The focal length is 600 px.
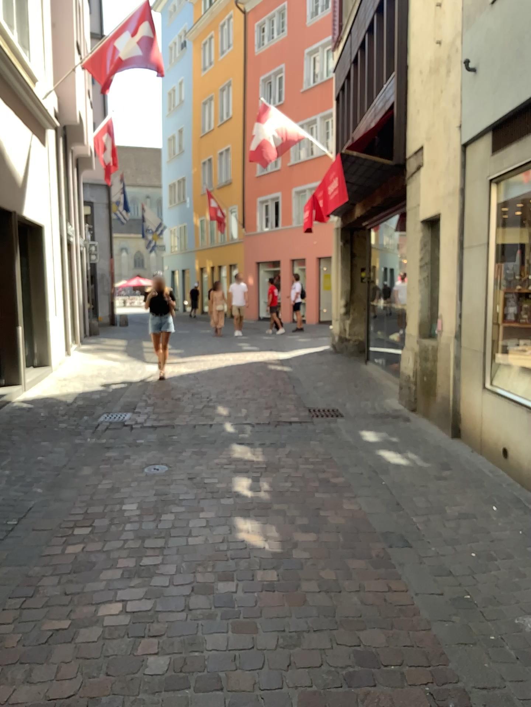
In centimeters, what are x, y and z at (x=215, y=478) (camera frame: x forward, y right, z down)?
(435, -37, 92)

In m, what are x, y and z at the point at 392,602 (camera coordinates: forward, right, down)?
(2.64, 0.56, 1.11)

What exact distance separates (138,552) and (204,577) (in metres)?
0.47

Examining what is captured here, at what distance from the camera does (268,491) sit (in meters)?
4.06

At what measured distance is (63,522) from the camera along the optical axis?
141 inches

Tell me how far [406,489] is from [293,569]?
58.1 inches

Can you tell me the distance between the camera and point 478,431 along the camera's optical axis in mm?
4840

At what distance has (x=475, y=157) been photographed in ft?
15.6

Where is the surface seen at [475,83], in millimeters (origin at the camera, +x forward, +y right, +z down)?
(4625, 1621, -2085)

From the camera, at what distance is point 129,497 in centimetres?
396

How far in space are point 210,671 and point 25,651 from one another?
29.2 inches

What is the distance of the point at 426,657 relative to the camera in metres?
2.26

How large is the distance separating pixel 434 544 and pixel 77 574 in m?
1.87

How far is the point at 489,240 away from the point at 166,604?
3546 millimetres

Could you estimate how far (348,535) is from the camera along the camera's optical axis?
3.35 meters

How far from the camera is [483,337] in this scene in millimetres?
4758

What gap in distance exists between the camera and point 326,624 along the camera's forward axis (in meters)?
2.45
